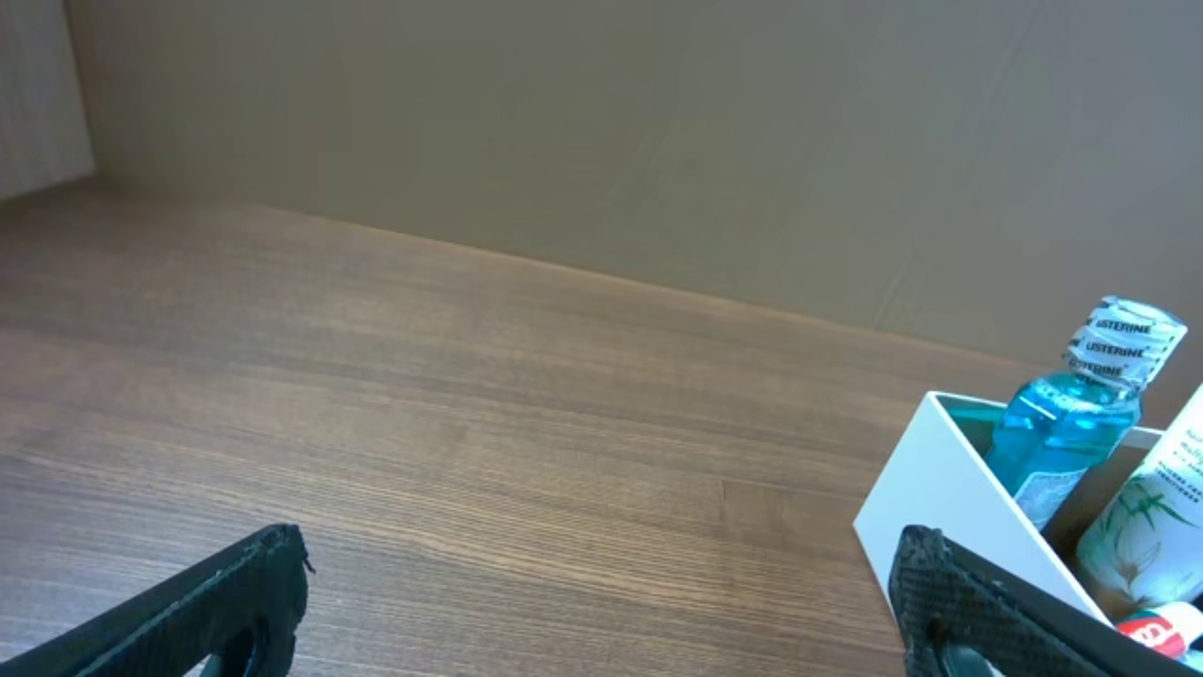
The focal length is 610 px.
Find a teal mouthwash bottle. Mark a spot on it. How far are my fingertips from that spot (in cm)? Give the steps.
Where the fingertips would meet: pixel (595, 556), depth: about 9.5 cm
Teal mouthwash bottle: pixel (1072, 414), depth: about 26.5 cm
Forward = object depth - fingertip depth = 26.5 - 9.5 = 17.0 cm
Right of the fingertips: about 20.7 cm
Down from the fingertips: about -0.1 cm
Total distance = sqrt(forward^2 + right^2 + down^2) = sqrt(17.0^2 + 20.7^2 + (-0.1)^2) = 26.8 cm
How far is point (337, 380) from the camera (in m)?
0.40
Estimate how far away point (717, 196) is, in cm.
57.7
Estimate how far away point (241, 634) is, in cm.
8.0
